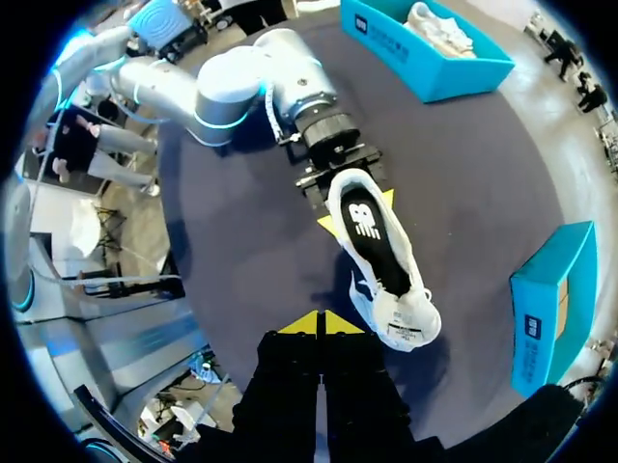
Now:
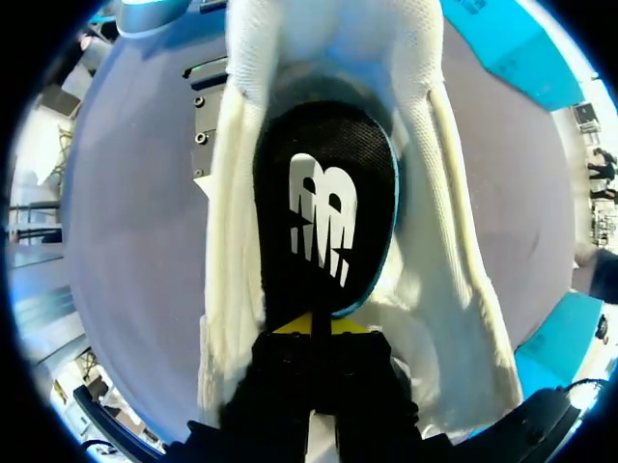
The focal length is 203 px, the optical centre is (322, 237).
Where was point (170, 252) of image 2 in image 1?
[295, 255]
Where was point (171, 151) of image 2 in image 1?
[282, 212]
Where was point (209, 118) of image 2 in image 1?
[313, 200]
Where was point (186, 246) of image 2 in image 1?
[304, 250]
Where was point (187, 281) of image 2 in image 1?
[306, 265]
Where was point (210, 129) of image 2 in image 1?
[315, 204]
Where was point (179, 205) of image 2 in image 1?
[296, 234]
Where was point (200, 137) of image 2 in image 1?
[312, 207]
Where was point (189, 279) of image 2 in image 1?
[307, 264]
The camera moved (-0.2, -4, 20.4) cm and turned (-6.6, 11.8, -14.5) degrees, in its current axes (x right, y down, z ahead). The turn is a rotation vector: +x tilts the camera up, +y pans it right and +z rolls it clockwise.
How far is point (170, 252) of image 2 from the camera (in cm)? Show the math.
Same point in image 1: (295, 255)
Lens distortion: too large to triangulate
Depth ≈ 12.0 cm
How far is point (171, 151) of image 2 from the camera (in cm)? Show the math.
Same point in image 1: (282, 212)
Lens distortion: too large to triangulate
Depth ≈ 11.5 cm
